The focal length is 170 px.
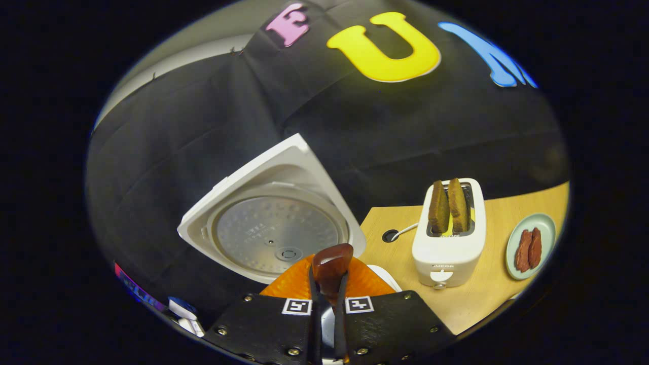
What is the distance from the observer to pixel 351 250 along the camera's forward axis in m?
0.098

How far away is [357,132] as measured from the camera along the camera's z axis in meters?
0.516

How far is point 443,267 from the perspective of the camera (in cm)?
16.5

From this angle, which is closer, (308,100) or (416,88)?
(416,88)

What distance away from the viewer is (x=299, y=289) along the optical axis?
0.078 metres

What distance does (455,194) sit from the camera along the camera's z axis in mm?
204

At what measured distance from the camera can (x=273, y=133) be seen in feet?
2.016

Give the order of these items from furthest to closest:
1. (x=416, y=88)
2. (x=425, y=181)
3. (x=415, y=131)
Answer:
(x=425, y=181)
(x=415, y=131)
(x=416, y=88)

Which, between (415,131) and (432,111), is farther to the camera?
(415,131)

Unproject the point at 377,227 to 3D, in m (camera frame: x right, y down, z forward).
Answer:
(0.174, 0.162, 0.515)

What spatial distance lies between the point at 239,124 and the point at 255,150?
0.538ft

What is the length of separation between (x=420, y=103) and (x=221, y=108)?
2.720ft

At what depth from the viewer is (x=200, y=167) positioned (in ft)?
2.291

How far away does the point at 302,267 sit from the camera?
0.348 feet

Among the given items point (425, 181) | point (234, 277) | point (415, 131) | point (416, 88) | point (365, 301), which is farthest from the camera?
point (234, 277)

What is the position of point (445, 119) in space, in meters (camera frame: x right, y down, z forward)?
(0.333, -0.209, 0.325)

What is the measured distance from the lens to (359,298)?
6.3 centimetres

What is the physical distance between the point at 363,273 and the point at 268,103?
0.690 meters

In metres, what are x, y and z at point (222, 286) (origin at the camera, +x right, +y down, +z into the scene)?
(-0.653, 0.723, 0.675)

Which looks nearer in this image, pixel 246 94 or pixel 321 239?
pixel 321 239

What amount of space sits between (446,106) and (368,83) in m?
0.242

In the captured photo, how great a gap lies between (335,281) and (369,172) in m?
0.520

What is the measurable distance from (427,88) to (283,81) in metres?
0.488
